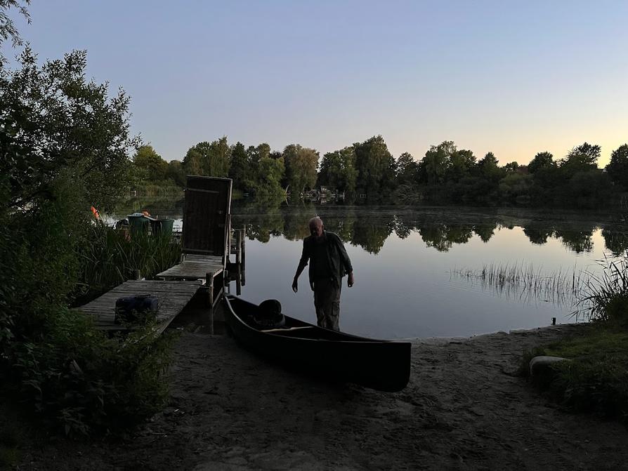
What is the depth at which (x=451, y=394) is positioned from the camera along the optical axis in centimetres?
508

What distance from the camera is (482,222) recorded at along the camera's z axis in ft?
118

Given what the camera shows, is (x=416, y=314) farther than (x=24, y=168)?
Yes

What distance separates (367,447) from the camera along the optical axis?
3826 mm

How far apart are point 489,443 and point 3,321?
3.94 meters

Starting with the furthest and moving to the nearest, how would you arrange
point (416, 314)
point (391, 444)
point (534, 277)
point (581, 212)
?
1. point (581, 212)
2. point (534, 277)
3. point (416, 314)
4. point (391, 444)

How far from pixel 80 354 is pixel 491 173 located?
83677mm

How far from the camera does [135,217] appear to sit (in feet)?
47.3

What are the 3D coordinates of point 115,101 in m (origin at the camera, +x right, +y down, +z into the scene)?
(-4.36, -2.95, 10.21)

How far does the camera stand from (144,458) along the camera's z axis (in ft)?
11.1

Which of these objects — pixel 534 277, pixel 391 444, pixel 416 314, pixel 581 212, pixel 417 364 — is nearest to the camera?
pixel 391 444

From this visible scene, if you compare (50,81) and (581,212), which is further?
(581,212)

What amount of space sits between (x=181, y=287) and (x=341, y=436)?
5.24 meters

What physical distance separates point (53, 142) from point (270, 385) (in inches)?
274

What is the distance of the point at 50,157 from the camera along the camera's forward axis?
748 centimetres

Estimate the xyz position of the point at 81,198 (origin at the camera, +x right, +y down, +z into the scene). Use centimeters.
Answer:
(-224, -35, 446)

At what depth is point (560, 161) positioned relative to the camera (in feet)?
230

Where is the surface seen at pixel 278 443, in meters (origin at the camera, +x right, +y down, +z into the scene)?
(-0.29, 1.71, 3.82)

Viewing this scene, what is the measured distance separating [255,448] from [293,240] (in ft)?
66.8

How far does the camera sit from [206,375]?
553 centimetres

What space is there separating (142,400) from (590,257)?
18.9 metres

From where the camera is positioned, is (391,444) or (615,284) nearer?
(391,444)

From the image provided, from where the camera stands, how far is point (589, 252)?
19547 millimetres
